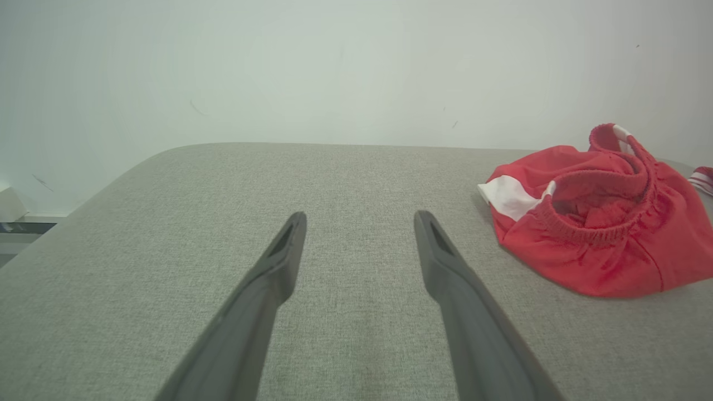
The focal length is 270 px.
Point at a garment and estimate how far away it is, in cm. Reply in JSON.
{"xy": [600, 219], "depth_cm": 22.3}
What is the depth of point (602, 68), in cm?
56.5
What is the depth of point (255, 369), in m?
0.065
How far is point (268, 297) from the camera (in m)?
0.074
